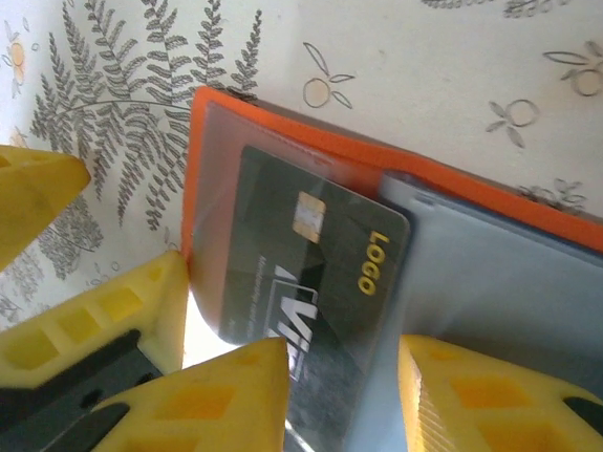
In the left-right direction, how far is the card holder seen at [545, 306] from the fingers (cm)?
Right 4.0 centimeters.
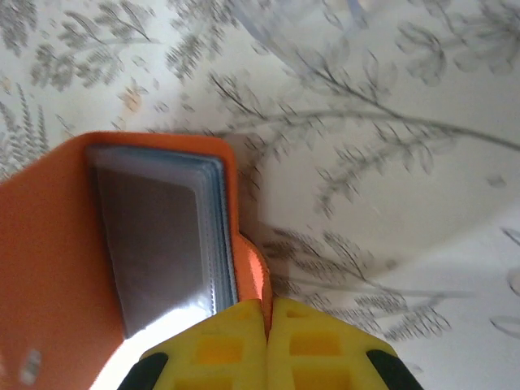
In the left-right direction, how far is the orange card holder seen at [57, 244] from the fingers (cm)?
Left 8.5 centimeters.
